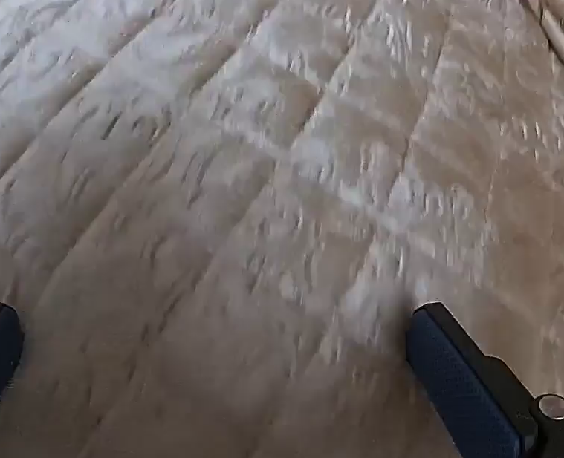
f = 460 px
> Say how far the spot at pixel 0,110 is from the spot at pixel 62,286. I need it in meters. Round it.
0.07 m
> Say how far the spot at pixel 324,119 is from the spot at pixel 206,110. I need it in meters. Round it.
0.04 m
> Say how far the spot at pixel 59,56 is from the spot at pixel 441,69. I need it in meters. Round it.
0.15 m
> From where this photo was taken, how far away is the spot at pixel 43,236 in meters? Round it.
0.12 m
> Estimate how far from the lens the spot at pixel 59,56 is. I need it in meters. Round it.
0.14 m
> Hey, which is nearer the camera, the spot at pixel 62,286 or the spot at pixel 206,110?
the spot at pixel 62,286
